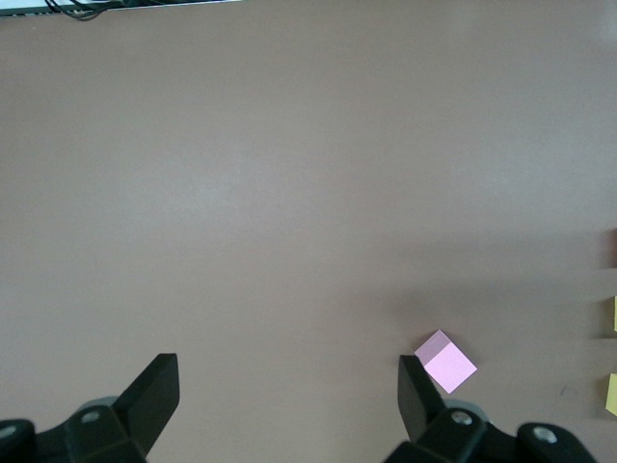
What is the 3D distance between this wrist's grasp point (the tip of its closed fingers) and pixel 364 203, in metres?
0.495

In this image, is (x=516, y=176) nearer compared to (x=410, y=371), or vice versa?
(x=410, y=371)

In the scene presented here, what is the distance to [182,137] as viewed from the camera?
64.2 cm

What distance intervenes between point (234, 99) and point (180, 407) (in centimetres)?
55.3

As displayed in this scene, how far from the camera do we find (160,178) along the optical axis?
0.648 m

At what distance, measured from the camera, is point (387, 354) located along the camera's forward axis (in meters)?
0.646

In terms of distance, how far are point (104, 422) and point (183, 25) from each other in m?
0.688

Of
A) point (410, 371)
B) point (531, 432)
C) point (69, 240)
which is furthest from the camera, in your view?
point (69, 240)

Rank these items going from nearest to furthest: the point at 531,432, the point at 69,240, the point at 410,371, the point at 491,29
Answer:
the point at 531,432 → the point at 410,371 → the point at 491,29 → the point at 69,240

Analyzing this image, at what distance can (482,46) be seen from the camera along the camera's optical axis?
612 mm

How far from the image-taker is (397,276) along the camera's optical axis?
63.8cm

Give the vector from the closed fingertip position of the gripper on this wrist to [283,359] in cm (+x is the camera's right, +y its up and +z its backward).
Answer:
(-3.8, -15.5, -49.1)

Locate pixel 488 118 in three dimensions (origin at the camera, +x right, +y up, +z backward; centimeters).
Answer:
(29.4, 19.5, -61.7)

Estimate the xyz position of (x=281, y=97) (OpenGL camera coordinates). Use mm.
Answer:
(-50, 233, -631)

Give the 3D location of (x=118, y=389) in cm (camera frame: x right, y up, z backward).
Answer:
(-35.1, -27.9, -67.3)

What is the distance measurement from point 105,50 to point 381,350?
2.313 feet

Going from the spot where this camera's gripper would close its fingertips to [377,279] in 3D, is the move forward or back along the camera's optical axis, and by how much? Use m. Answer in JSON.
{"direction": "forward", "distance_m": 0.475}

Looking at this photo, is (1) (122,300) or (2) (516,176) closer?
(2) (516,176)

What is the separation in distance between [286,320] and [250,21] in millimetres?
514

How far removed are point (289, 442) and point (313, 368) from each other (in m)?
0.142

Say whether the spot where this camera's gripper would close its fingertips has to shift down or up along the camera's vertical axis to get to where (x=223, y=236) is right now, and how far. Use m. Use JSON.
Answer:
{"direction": "up", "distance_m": 0.060}

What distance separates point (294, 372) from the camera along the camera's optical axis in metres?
0.656

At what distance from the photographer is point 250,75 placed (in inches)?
24.86

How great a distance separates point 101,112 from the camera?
0.647 meters

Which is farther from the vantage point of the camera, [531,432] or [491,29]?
[491,29]

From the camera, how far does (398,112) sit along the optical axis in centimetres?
62.3

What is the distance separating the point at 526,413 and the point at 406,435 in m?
0.211
